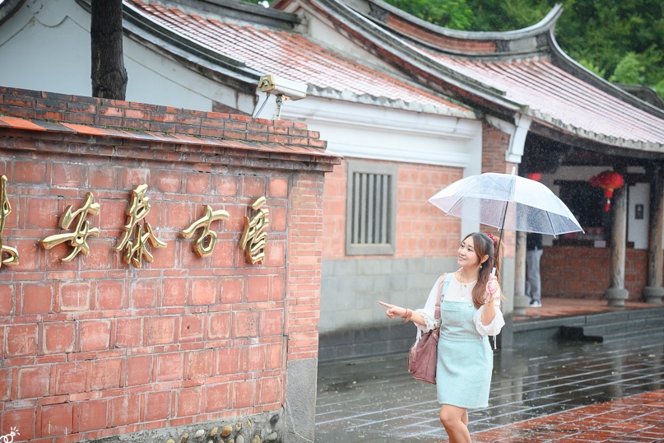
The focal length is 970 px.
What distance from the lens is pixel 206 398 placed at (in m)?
5.86

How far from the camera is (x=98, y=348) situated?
5.27 metres

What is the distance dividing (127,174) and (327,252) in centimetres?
602

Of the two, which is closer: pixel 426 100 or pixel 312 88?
pixel 312 88

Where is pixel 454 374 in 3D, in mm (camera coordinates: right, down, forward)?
(714, 889, 5661)

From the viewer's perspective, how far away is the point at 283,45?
42.2 ft

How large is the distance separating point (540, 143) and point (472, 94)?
97.2 inches

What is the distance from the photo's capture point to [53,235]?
16.4ft

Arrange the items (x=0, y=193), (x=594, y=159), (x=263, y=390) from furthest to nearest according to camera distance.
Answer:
(x=594, y=159)
(x=263, y=390)
(x=0, y=193)

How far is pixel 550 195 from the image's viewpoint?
6.22 meters

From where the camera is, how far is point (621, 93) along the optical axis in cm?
1824

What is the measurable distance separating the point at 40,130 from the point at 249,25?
8.71 meters

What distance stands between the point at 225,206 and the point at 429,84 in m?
7.41

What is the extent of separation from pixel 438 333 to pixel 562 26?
89.1 ft

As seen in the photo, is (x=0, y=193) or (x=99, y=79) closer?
(x=0, y=193)

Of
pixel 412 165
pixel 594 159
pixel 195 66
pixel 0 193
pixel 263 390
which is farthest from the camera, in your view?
pixel 594 159

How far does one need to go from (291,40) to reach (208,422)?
8291mm

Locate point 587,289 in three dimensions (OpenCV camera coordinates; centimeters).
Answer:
(470, 125, 1788)

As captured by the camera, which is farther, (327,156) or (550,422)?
(550,422)

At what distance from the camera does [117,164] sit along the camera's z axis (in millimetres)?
5304

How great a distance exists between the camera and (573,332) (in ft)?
47.7

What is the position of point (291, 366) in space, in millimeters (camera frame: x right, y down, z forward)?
(-265, 956, 6379)

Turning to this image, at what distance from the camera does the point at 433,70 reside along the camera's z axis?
41.7ft
